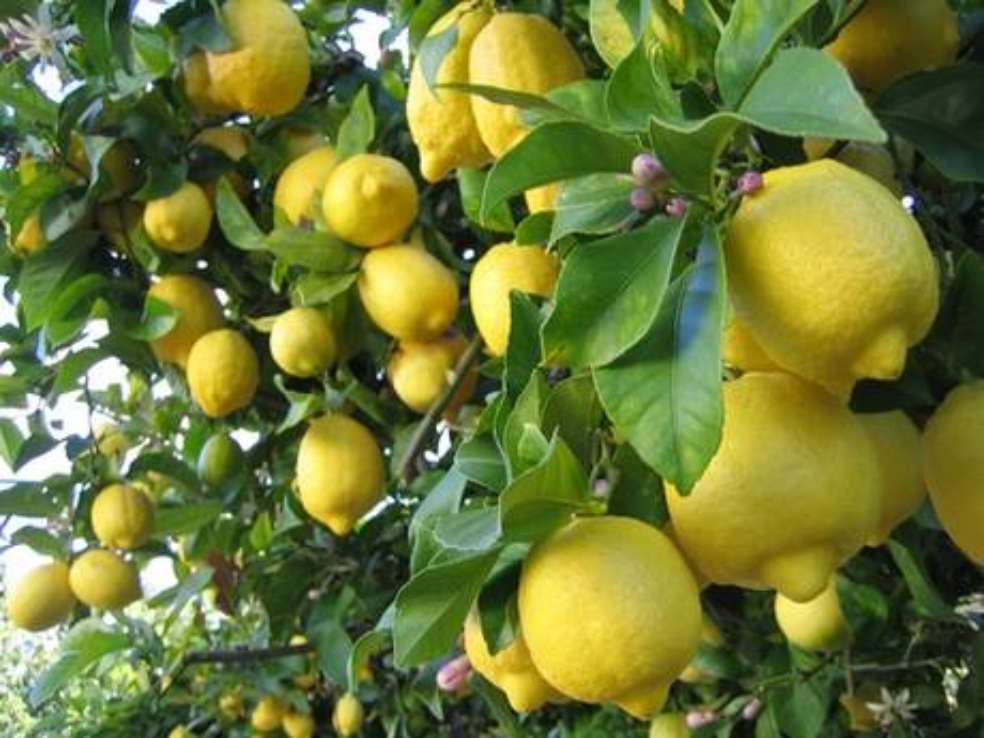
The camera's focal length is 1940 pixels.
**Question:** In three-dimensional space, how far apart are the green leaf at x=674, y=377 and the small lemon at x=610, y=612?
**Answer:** 88 millimetres

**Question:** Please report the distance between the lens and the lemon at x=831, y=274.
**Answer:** 662 millimetres

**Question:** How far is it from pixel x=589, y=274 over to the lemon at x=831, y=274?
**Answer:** 90 millimetres

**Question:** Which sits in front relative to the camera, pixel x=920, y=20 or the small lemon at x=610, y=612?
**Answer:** the small lemon at x=610, y=612

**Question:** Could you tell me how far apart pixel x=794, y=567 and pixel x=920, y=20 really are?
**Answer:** 259 millimetres

